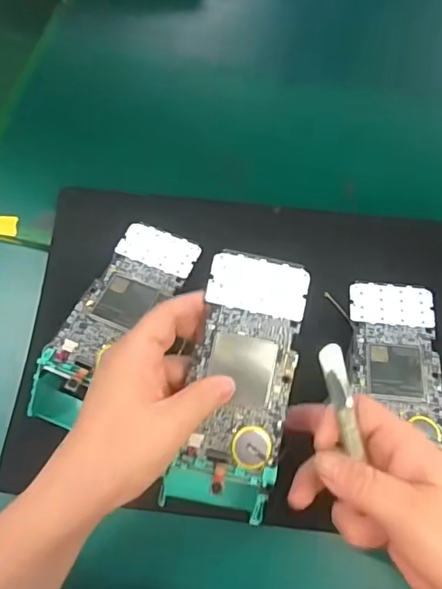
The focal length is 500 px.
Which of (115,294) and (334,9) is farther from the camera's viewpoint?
(334,9)

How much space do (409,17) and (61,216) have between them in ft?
1.753

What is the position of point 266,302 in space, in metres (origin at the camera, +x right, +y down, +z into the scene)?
(0.030, 0.004, 0.332)

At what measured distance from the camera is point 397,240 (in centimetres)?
41.5

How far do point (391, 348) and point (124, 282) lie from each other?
21.5cm

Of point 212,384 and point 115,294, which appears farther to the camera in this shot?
point 115,294

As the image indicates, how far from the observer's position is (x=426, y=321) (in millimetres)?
389

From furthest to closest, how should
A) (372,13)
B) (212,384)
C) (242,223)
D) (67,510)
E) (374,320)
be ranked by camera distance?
(372,13)
(242,223)
(374,320)
(212,384)
(67,510)

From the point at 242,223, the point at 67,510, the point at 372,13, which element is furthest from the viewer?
the point at 372,13

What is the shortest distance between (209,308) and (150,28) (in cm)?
46.1

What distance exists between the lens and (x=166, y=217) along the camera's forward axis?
43.7 cm

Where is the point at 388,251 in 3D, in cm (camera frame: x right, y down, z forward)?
(14.2, -3.7, 41.3)

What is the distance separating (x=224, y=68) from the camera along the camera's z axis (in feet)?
2.187

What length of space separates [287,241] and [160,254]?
0.359 feet

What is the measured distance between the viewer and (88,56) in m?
0.575

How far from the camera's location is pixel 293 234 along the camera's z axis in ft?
1.406

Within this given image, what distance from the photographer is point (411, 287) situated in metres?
0.402

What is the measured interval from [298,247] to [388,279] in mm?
79

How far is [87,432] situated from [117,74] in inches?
18.88

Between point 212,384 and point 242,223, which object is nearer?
point 212,384

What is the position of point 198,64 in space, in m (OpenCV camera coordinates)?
(-0.032, -0.317, 0.655)

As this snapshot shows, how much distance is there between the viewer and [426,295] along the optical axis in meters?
0.398

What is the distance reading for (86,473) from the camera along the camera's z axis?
27.7cm
